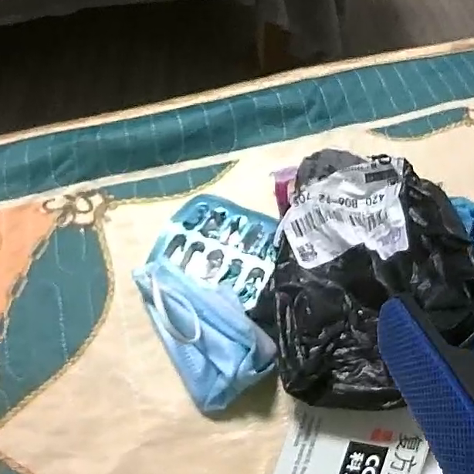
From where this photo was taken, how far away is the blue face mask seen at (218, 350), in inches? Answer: 8.7
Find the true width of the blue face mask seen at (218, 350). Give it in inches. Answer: 1.8
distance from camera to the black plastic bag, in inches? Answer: 7.8
